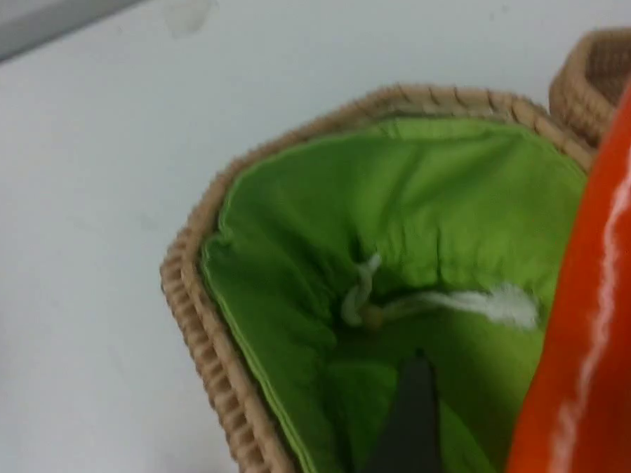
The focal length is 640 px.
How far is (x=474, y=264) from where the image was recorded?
1.015 feet

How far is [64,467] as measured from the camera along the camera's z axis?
0.354m

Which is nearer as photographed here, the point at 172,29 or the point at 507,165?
the point at 507,165

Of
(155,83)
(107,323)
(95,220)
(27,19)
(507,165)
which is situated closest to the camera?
(507,165)

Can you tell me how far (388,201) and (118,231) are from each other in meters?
0.229

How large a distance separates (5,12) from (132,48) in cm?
18.6

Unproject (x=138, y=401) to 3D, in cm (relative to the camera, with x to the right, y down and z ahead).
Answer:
(-10.1, 9.4, 36.7)

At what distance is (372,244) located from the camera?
0.312m

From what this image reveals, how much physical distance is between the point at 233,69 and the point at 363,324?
292 millimetres

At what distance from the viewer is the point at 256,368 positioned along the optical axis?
0.690 ft

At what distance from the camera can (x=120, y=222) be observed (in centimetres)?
45.7

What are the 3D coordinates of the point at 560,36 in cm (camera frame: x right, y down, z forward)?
(18.0, -14.7, 46.5)

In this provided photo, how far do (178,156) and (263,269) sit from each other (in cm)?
23.5

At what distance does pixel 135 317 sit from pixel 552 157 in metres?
0.268

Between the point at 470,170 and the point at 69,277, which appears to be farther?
the point at 69,277

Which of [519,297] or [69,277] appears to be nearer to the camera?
[519,297]

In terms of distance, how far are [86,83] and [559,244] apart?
445 millimetres

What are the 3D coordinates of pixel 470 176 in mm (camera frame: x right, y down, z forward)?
(70, -27, 285)

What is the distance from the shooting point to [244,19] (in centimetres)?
57.0

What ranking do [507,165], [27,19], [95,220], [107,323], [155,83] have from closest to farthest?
[507,165]
[107,323]
[95,220]
[155,83]
[27,19]

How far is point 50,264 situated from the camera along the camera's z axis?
0.447 m

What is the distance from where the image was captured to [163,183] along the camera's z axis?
47.0cm

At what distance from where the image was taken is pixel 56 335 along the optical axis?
0.409 m
